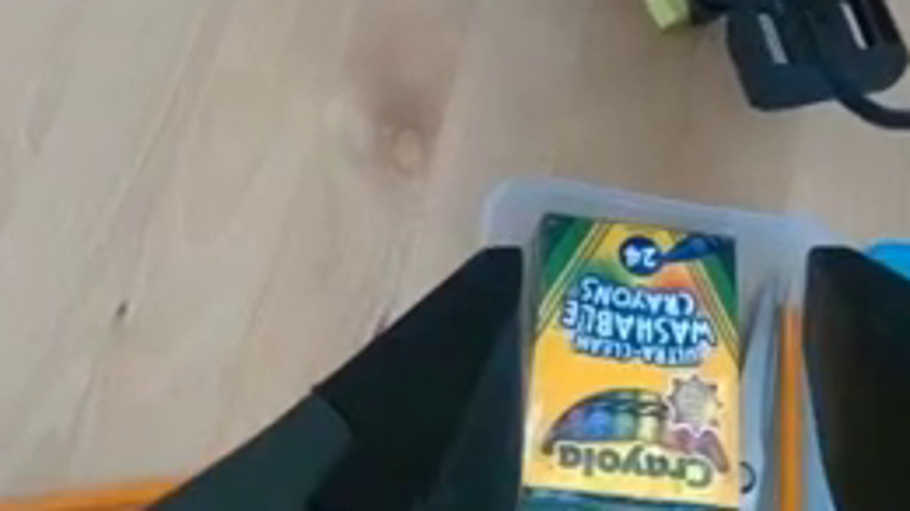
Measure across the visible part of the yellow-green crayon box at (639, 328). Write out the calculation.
Physical span ≈ 9.6 cm
Edge pixels: (629, 497), (646, 224)
Span in pixels = √((646 − 629)² + (497 − 224)²) = 274 px
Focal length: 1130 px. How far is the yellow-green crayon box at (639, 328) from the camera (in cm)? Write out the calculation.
Distance = focal length × physical span / span in pixels = 1130 × 9.6 / 274 = 39.6 cm
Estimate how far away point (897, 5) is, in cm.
51.0
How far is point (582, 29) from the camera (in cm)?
47.9
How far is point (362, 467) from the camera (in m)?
0.07
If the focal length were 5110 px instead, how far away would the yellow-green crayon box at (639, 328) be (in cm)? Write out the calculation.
Distance = focal length × physical span / span in pixels = 5110 × 9.6 / 274 = 179.0 cm
